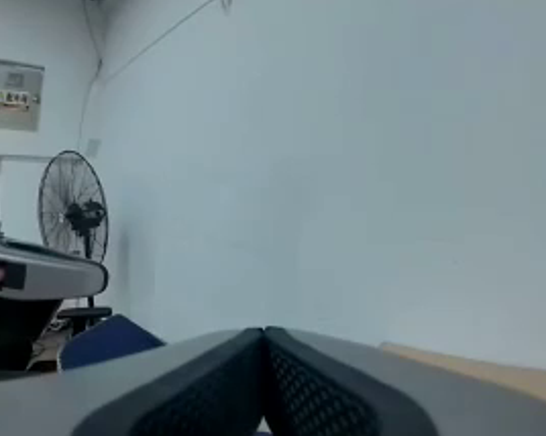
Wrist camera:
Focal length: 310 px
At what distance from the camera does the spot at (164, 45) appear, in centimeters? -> Looks like 156 cm.
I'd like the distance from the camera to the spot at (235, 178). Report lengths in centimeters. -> The camera is 121 cm from the spot at (235, 178).
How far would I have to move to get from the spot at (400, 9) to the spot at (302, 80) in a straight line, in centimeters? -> It comes to 39 cm.
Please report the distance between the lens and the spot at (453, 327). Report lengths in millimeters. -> 714 mm from the camera.
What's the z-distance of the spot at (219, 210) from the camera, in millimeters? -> Approximately 1284 mm.
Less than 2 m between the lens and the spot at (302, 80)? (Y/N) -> Y
